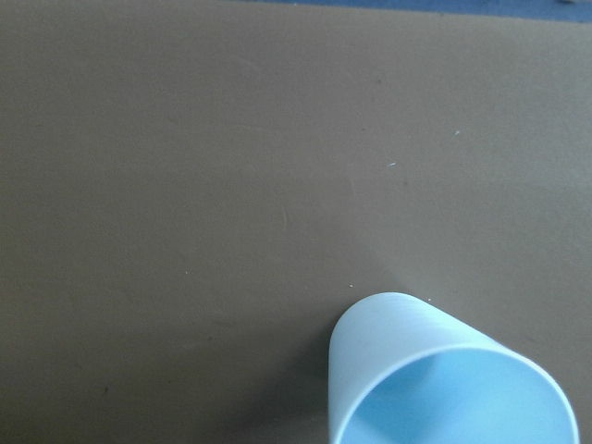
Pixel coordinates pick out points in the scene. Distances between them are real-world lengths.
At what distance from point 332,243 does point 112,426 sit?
14.1cm

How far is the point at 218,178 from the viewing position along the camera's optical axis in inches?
7.85

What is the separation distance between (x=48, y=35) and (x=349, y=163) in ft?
0.47

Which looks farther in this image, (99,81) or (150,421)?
(150,421)

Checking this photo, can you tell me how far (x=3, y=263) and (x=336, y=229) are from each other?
0.16 m

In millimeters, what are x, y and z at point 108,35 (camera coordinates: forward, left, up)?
(189, 82, 83)

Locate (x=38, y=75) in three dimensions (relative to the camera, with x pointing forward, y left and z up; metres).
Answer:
(0.189, 0.114, 0.066)

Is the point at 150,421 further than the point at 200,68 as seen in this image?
Yes

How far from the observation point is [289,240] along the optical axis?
0.20 m

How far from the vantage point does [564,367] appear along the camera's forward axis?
0.726ft

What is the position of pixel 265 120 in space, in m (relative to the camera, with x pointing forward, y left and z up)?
(0.197, 0.014, 0.048)

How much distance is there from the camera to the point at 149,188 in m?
0.20

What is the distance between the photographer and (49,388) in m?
0.21

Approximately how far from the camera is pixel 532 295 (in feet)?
0.71

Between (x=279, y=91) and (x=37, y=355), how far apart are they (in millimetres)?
170

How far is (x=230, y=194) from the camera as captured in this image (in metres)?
0.20

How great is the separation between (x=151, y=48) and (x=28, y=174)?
80 mm

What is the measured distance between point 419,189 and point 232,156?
0.09 m

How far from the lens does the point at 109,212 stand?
19.9 centimetres

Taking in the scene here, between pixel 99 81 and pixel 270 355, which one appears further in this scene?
pixel 270 355

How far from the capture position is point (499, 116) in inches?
7.98
